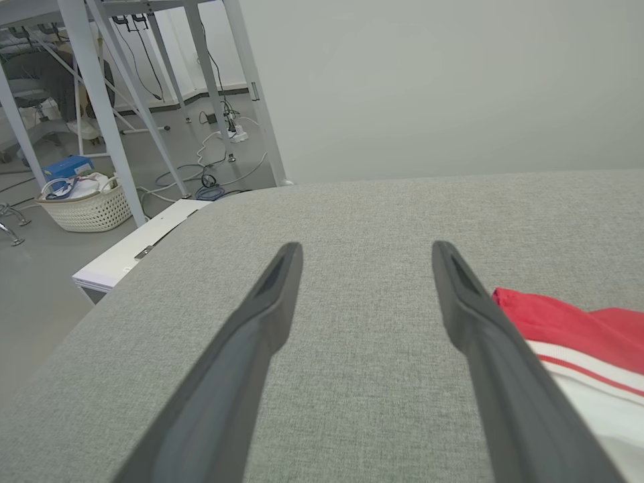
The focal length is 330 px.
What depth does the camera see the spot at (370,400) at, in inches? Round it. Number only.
8

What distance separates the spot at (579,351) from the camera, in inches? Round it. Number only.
7

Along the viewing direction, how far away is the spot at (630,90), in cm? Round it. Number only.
47

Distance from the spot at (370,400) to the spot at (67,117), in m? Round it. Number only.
2.87

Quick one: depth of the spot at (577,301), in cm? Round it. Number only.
21

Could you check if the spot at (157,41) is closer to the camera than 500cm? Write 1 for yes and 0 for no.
1

